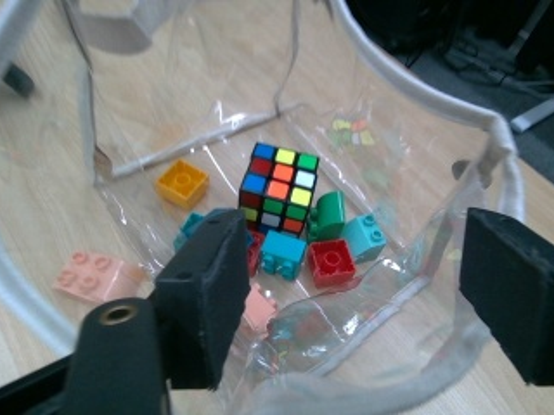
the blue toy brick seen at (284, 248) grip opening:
0.032 m.
